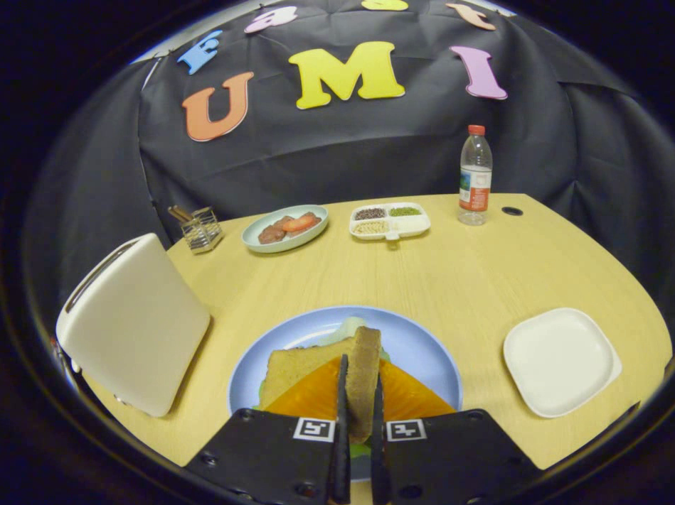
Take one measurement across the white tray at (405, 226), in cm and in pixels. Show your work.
Real span ≈ 16.4 cm
Opposite edges: (350, 221), (429, 221)
Span in the image = 429 - 350 = 79 px
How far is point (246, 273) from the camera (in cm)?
36.8
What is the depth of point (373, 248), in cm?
40.4
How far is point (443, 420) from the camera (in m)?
0.061
